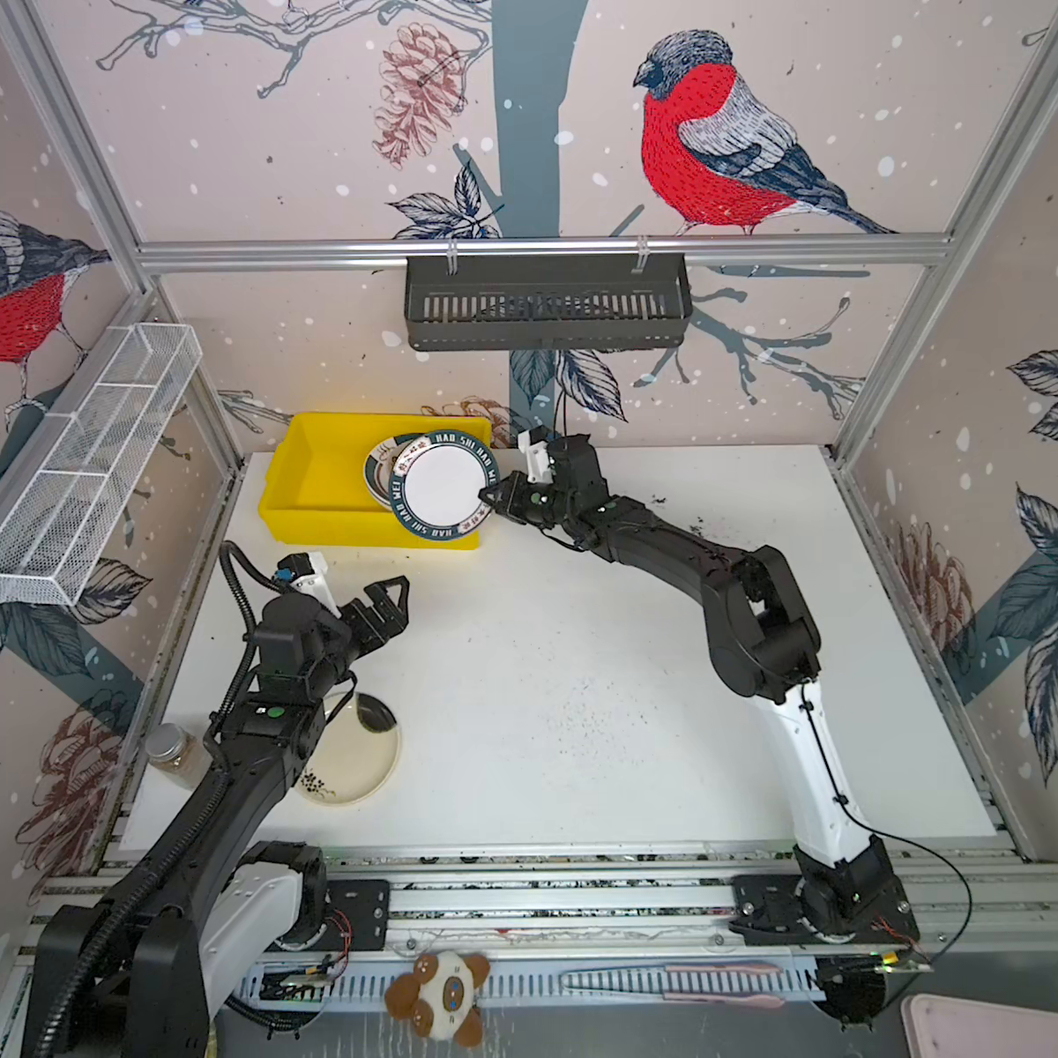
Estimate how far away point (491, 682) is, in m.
0.939
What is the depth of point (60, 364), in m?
0.863
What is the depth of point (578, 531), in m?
0.818
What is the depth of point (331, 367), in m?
1.150
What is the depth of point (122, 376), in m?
0.908
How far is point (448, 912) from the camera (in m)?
0.758
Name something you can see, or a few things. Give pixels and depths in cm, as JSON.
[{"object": "black hanging basket", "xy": [453, 301], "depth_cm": 97.2}, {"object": "white wire mesh basket", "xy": [46, 547], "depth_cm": 71.7}]
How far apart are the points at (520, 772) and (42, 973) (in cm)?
55.9
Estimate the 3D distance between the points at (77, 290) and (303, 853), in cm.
77.6
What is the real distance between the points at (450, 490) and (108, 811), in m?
0.652
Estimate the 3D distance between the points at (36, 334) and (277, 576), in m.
0.438
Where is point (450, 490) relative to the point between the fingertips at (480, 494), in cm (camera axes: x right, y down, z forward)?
-4.9, -0.6, 2.3
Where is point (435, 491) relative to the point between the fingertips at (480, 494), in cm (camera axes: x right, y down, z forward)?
-7.2, -0.5, 2.4
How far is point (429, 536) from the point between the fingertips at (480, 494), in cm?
10.3
